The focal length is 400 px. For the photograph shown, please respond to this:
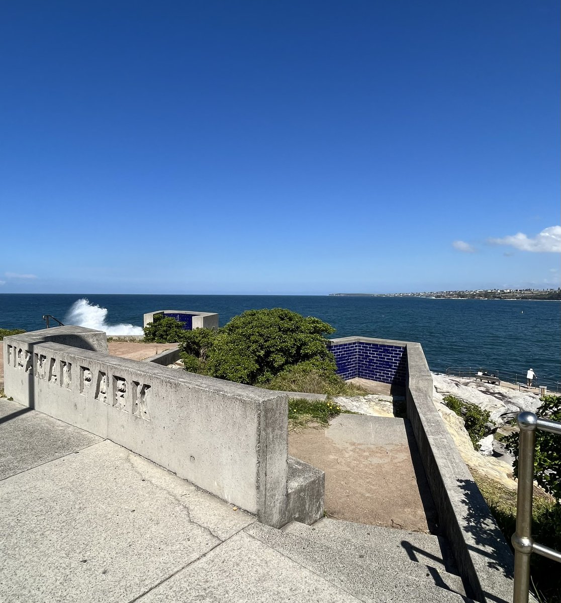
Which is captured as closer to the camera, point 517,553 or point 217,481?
point 517,553

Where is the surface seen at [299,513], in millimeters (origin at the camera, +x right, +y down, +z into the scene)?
(162, 1821, 3439)

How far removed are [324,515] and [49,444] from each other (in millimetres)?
2938

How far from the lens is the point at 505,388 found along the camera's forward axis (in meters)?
19.5

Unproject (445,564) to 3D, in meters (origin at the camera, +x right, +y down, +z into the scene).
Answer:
(1.39, 2.22, 3.38)

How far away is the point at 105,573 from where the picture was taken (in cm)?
234

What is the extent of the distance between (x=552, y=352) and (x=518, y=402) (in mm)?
26230

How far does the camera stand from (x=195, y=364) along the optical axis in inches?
440

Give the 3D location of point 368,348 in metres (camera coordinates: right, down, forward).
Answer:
(2.63, 1.43, 12.04)

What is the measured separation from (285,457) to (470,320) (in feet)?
267

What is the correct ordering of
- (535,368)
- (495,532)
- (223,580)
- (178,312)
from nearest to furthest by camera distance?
(223,580), (495,532), (178,312), (535,368)

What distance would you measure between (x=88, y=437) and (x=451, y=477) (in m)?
3.95

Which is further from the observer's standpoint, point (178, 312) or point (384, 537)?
point (178, 312)

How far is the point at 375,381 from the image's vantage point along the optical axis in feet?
39.0

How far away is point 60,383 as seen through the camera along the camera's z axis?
486 centimetres

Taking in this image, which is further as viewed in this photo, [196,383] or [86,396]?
[86,396]

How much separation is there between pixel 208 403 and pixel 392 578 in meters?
1.78

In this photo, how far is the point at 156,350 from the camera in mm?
14039

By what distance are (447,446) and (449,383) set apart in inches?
462

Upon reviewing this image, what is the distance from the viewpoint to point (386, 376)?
38.3 ft

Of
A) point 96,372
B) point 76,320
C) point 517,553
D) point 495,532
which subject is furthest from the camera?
point 76,320

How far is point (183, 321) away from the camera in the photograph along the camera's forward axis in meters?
19.2

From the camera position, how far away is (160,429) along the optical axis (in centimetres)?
365
